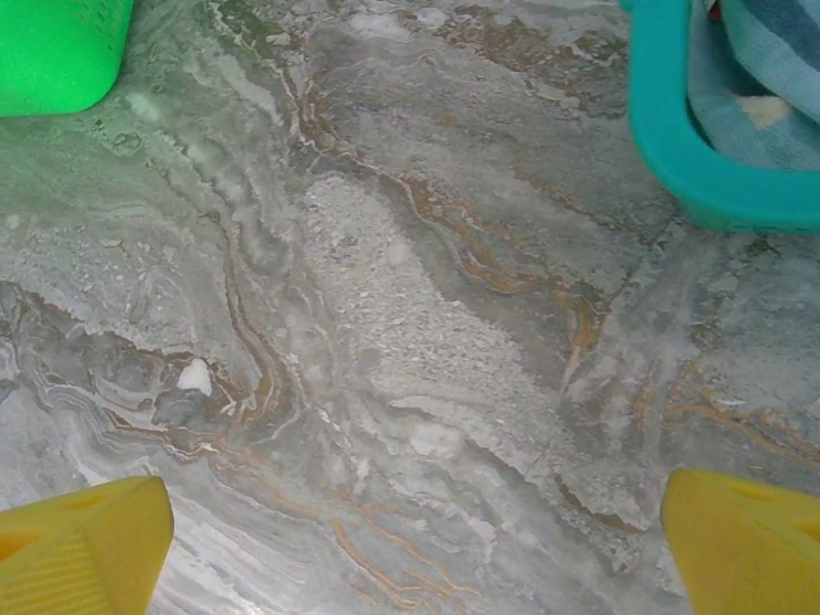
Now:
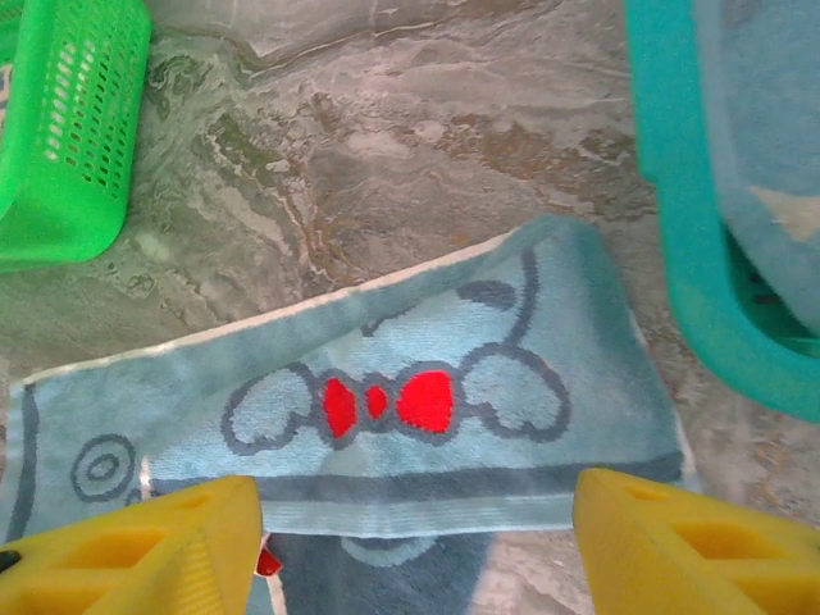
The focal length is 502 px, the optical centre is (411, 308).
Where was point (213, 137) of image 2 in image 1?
[216, 5]
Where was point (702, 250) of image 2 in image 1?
[664, 69]
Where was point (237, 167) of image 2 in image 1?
[237, 36]
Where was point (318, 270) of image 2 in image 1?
[306, 141]
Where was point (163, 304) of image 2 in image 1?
[148, 162]
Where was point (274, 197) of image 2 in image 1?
[271, 69]
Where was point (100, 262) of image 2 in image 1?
[88, 117]
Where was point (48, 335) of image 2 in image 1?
[27, 184]
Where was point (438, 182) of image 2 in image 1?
[434, 67]
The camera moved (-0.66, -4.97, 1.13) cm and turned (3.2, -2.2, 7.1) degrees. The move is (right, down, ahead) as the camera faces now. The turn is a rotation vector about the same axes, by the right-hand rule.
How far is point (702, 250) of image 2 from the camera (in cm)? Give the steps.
Match in image 1: (664, 69)
Lens distortion: small
With the camera's turn undone = (664, 69) rotated by (-3.2, 2.2, -7.1) degrees = (652, 68)
Parallax in y = 68 − 250 = -182 px
Pixels from centre = 68 − 308 = -240 px
Depth = (focal length × move down − pixels from centre × move ahead) ÷ parallax = (502 × (-4.97) − (-240) × 1.13) ÷ (-182) = (-2494.94 − (-271.2)) ÷ (-182) = -2223.74 ÷ (-182) = 12.2 cm
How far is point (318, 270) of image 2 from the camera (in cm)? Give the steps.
Match in image 1: (306, 141)
Lens distortion: small
With the camera's turn undone = (306, 141) rotated by (-3.2, 2.2, -7.1) degrees = (310, 185)
Parallax in y = 185 − 270 = -85 px
Pixels from centre = 185 − 308 = -123 px
Depth = (focal length × move down − pixels from centre × move ahead) ÷ parallax = (502 × (-4.97) − (-123) × 1.13) ÷ (-85) = (-2494.94 − (-138.99)) ÷ (-85) = -2355.95 ÷ (-85) = 27.7 cm
